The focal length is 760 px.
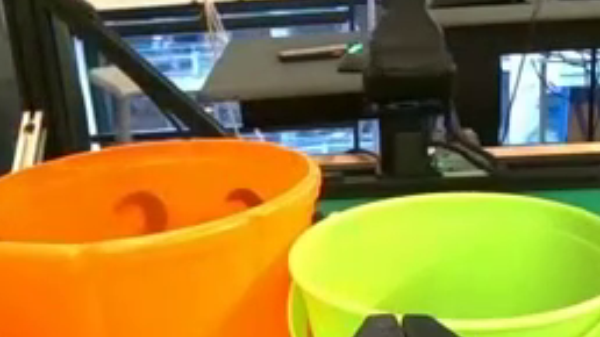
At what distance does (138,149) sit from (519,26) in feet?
2.478

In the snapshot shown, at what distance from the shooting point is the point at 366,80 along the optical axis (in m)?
0.722

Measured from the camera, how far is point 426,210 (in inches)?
15.26

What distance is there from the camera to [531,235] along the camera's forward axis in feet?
1.205

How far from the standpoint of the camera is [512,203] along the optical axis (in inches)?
14.71

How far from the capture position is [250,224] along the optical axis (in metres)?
0.317

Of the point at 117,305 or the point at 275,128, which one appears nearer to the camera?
the point at 117,305

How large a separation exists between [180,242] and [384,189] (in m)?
0.474

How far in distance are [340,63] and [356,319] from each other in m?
0.980

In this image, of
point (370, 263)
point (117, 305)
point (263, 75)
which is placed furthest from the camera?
point (263, 75)

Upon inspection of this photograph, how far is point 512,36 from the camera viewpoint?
42.15 inches

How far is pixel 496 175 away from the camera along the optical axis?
0.754 m

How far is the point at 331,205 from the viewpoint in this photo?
74.1 cm

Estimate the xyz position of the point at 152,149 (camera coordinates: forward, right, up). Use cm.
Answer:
(46.1, -8.8, 1.0)

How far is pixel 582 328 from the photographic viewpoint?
257 mm

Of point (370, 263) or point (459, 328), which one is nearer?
point (459, 328)

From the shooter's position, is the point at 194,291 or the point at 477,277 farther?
the point at 477,277

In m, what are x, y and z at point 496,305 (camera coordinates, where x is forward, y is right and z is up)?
(0.382, 0.102, -0.071)

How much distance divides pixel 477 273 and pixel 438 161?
446 millimetres

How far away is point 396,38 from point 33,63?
0.348 m

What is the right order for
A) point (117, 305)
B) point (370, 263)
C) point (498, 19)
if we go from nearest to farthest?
point (117, 305)
point (370, 263)
point (498, 19)

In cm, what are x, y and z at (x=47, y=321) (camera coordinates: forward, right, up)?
(31.3, -10.4, -6.4)
